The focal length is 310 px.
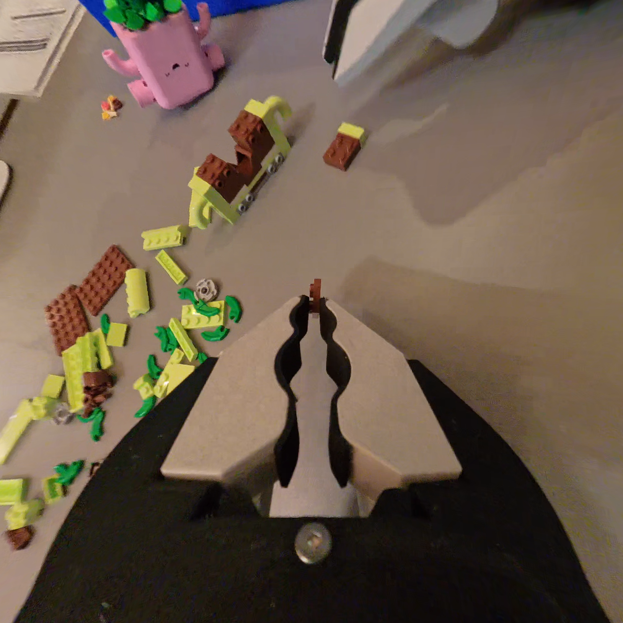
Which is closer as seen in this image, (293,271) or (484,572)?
(484,572)

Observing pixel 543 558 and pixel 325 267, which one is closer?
pixel 543 558

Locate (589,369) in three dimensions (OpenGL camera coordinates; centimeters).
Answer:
(11.8, -2.5, -12.6)

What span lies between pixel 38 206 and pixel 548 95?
0.40 meters

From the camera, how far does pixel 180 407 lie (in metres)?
0.08

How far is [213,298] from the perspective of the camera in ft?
0.66

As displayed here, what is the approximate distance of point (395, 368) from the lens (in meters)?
0.09

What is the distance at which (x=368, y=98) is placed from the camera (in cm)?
20.6

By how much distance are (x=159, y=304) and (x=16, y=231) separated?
0.654 feet

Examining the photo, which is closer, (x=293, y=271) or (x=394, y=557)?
(x=394, y=557)

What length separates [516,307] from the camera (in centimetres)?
14.3

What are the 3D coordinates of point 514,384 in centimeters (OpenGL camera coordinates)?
(9.1, -3.3, -13.4)

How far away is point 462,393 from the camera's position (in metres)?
0.14

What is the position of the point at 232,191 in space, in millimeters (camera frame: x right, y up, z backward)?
(-49, 73, -200)

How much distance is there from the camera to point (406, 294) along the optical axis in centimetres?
16.2

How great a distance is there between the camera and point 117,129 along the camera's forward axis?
290mm

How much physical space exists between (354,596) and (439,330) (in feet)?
0.42

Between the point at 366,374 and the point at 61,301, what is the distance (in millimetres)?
266

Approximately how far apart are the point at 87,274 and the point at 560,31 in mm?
344

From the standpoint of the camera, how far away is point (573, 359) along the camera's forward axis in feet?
0.42

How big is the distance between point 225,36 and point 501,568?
36.3cm
